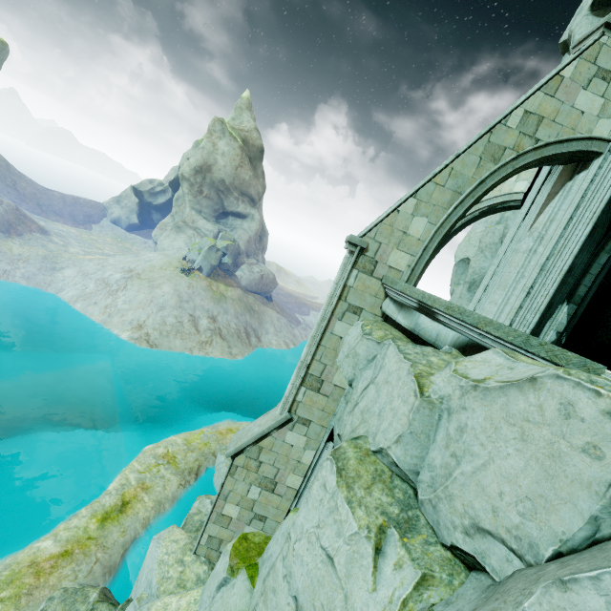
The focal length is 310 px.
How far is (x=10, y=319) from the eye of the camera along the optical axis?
2877cm

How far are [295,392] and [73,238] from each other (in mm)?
52599

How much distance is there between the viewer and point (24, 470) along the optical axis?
15.6 m

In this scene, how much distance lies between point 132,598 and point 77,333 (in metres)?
27.1

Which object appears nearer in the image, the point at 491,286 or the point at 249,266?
the point at 491,286

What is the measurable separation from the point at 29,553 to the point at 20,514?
9.92 ft

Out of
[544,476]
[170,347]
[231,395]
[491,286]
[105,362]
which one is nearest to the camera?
[544,476]

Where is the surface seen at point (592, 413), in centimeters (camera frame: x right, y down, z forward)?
(185, 70, 197)

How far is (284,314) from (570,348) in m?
40.1

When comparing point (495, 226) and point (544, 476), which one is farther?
point (495, 226)

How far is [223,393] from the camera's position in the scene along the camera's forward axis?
32531mm

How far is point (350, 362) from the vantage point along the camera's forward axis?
18.0 feet

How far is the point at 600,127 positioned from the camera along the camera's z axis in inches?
258

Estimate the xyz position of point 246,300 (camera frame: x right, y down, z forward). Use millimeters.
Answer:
(-8252, -738, 42938)

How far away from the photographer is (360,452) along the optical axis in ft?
12.2

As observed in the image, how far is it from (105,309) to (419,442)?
3562 centimetres

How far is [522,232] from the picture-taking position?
10227mm

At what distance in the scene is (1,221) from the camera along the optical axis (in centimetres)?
3450

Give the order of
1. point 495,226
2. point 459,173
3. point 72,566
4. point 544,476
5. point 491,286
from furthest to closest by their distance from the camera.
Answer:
point 495,226 > point 72,566 > point 491,286 > point 459,173 > point 544,476

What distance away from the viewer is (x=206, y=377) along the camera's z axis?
31859mm

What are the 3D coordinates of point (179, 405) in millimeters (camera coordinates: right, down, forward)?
(-11326, 9001, 27562)

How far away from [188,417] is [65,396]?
986cm

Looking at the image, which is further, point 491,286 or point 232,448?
point 491,286
